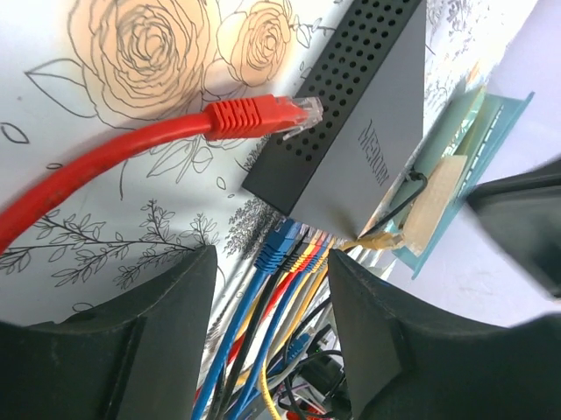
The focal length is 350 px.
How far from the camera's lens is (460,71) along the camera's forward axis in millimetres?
385

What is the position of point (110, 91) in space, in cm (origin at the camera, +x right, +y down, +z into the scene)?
(-3.8, -2.8, 7.9)

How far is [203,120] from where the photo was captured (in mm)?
95

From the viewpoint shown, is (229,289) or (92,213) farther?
(229,289)

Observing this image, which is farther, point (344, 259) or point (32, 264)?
point (344, 259)

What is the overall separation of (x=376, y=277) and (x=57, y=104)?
0.092m

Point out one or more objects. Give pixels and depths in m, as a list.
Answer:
- single switch (350,131): 0.140 m

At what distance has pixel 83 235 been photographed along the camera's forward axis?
0.094 metres

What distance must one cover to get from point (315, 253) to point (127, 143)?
168 millimetres

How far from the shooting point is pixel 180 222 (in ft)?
0.410

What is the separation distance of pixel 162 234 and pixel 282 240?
67mm

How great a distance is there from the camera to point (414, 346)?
5.7 cm

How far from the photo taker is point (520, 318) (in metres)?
0.678

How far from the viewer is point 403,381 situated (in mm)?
62

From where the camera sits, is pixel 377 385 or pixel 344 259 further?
pixel 344 259

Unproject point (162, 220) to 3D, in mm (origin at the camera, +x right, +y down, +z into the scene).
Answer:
(-38, 3, 117)

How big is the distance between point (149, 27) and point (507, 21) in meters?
0.544

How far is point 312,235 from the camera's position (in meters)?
0.205
